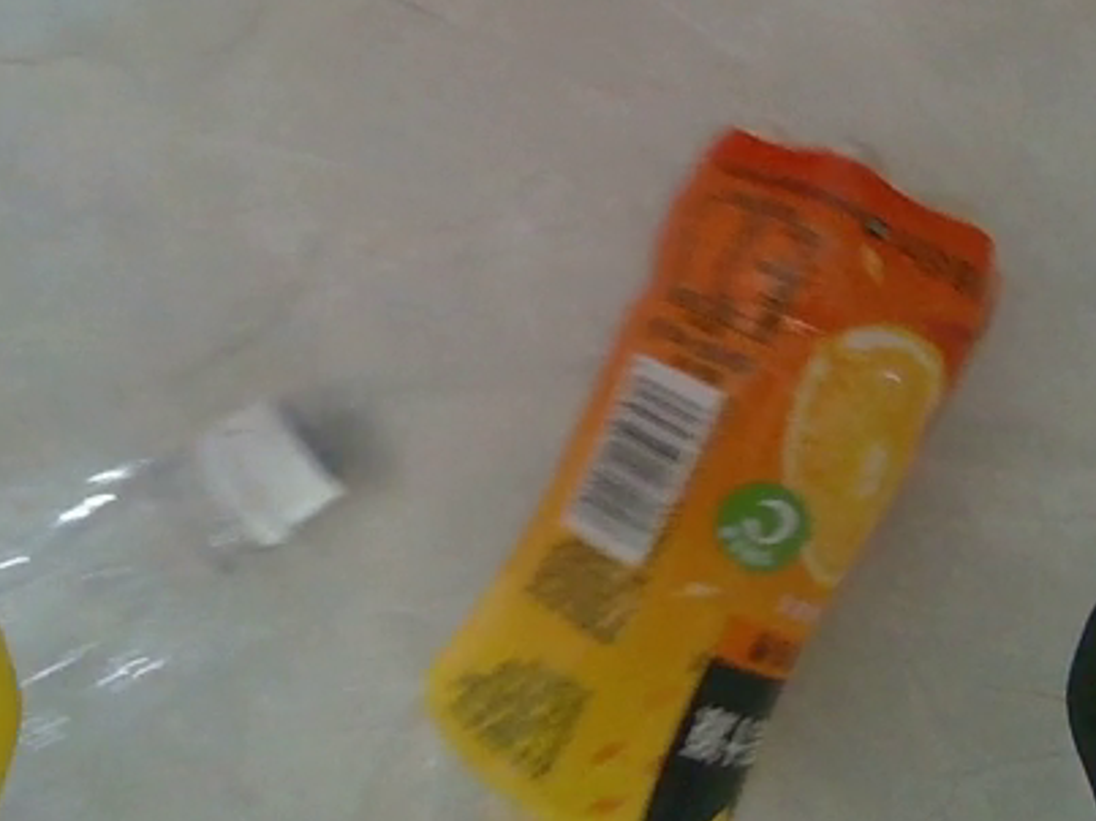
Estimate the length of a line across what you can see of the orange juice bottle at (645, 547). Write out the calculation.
Real size ≈ 5.2 cm
Edges: (544, 496), (811, 630)
Apparent size = √((811 - 544)² + (630 - 496)²) = 299 px
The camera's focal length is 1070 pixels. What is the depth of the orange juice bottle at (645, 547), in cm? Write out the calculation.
Depth = focal length · real size / apparent size = 1070 · 5.2 / 299 = 18.6 cm
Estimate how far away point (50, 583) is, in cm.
28.7
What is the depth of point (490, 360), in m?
0.261
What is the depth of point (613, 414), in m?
0.192
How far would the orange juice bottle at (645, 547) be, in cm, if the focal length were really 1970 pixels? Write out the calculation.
Depth = focal length · real size / apparent size = 1970 · 5.2 / 299 = 34.3 cm
